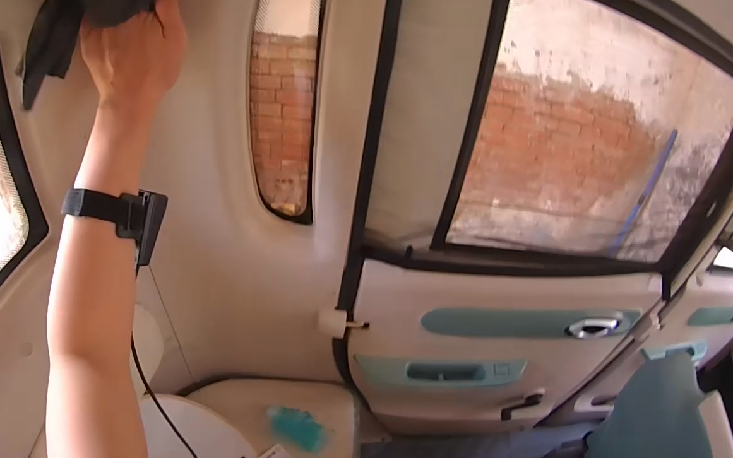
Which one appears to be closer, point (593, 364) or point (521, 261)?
point (521, 261)

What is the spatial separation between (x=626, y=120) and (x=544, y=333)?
4.232 ft

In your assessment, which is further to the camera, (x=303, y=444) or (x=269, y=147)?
(x=269, y=147)

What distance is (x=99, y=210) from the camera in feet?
0.795

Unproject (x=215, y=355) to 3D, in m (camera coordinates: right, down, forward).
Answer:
(-0.268, 0.233, 0.643)

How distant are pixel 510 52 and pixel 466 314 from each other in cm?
106.4

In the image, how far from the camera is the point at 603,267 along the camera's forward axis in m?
0.580

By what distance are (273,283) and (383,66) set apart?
1.112ft

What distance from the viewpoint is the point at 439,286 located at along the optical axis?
22.06 inches

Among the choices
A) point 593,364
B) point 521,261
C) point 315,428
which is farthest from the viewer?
point 593,364

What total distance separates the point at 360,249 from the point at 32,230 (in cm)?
42.1

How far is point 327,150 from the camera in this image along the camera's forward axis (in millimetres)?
421

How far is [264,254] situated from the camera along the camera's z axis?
1.661ft

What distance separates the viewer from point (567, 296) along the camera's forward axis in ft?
1.944

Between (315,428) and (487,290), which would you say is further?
(315,428)

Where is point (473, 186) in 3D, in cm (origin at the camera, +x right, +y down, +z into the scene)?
(45.7, -17.9, 160.9)

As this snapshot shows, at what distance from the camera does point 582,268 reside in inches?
22.79

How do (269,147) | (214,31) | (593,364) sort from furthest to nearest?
(269,147) > (593,364) > (214,31)

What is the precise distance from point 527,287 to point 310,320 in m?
0.350

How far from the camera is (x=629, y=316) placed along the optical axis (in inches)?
24.49

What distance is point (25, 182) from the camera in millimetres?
297

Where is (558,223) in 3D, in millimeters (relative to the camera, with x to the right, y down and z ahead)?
(904, -21, 1677)

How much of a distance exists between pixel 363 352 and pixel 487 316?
220mm
